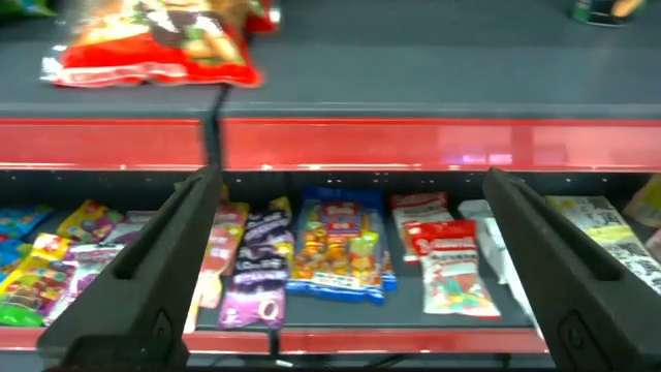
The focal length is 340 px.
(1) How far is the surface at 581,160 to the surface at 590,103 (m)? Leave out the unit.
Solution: 0.043
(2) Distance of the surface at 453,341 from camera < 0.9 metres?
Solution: Yes
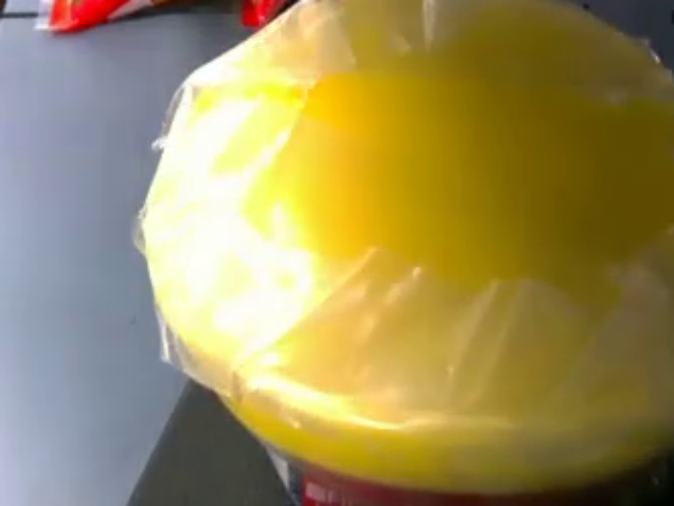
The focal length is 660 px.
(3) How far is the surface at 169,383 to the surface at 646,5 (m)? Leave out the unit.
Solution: 0.237
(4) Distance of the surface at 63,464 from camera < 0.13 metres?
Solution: No
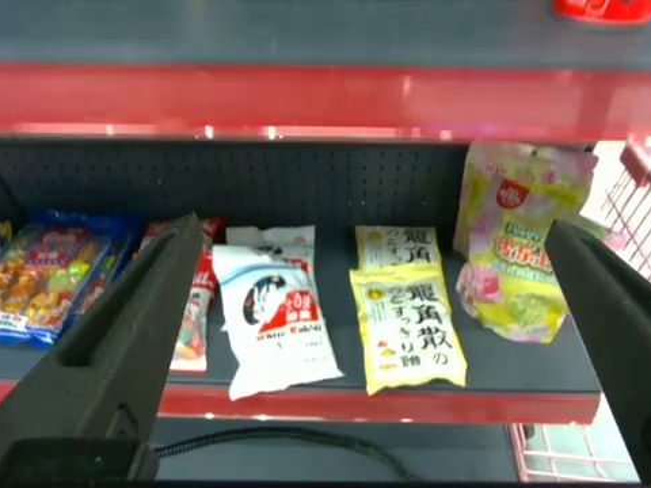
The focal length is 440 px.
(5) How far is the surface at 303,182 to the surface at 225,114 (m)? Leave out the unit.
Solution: 0.394
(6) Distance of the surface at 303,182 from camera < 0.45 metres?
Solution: No
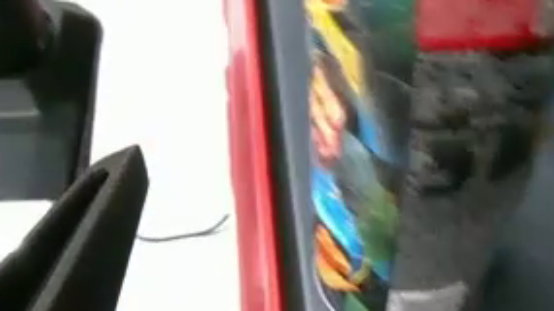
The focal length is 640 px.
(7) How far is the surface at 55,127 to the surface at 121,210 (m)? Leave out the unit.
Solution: 0.398
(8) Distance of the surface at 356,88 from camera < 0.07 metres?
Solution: No
